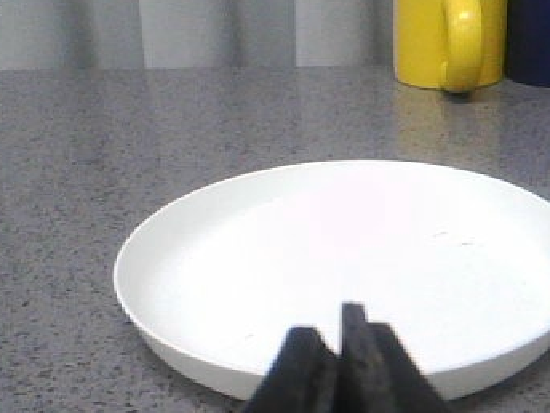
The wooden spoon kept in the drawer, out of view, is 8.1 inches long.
Less than 40 inches between the lens and pixel (26, 16)? Write 1 for yes and 0 for no.
1
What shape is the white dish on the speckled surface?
It is round, with a shallow raised rim.
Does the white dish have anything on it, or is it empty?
It looks empty.
How far does the plate seen at (350, 269) lie from the point of view of this shot? (in inches) A rough figure will do. Digits only.
13
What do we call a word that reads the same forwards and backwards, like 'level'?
It is called a palindrome.
Is pixel (514, 360) or is pixel (374, 164) the farther one from the camera?
pixel (374, 164)
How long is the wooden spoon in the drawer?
8.1 inches
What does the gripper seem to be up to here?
The gripper is positioned near the white dish, perhaps to pick it up or place something on it, though the photo alone doesn't settle which.
